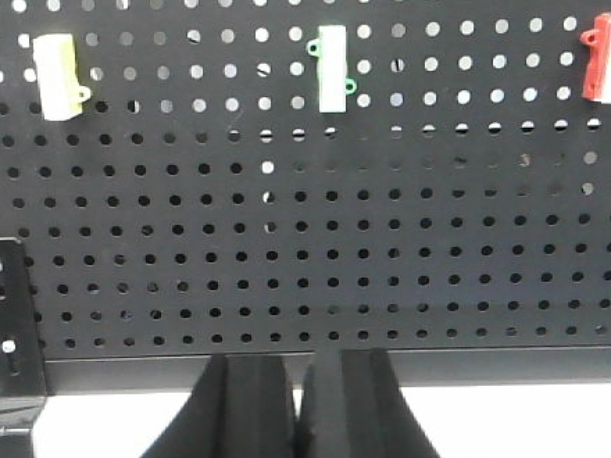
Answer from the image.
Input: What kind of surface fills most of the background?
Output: A dark perforated panel, like a pegboard
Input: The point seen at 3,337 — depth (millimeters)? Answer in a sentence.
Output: That's 367 mm.
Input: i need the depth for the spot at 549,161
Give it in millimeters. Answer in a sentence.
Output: That's 340 mm.
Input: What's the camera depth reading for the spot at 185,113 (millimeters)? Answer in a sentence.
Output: I'd estimate 331 mm.
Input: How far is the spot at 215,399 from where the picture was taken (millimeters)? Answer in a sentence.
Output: The depth is 97 mm.
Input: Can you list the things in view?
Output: Perforated dark panel, yellow, green and red pieces with small loops, dark gripper fingers, dark metal part at left
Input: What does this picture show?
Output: A dark panel full of round holes has a few small colored pieces along its top, with dark gripper fingers at the bottom of the view and a bright white area below the panel.
